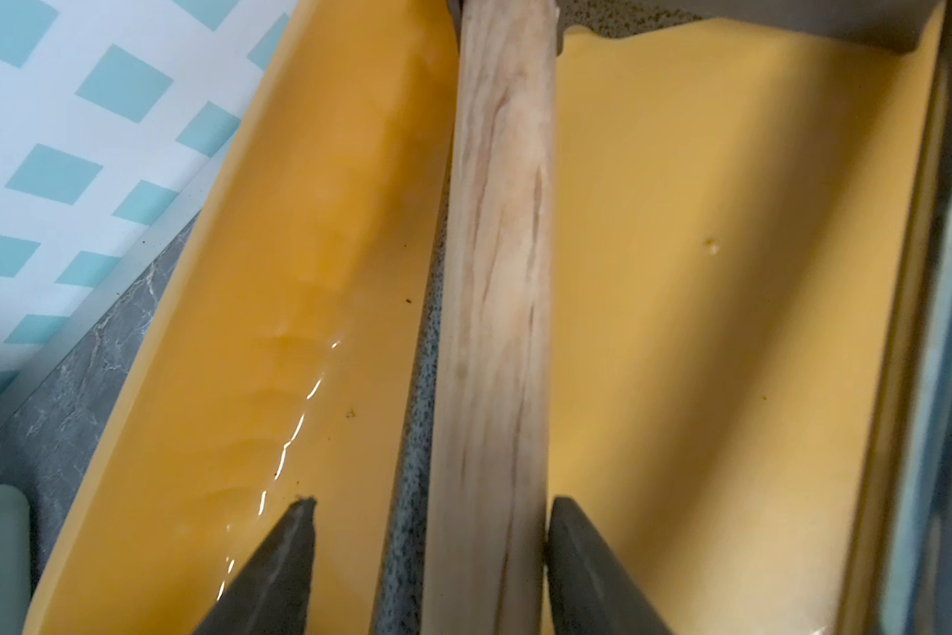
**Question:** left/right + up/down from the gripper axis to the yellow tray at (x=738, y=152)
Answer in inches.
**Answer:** Shift 4 in right and 2 in up.

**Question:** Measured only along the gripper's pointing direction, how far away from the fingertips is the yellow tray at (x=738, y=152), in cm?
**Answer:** Roughly 8 cm.

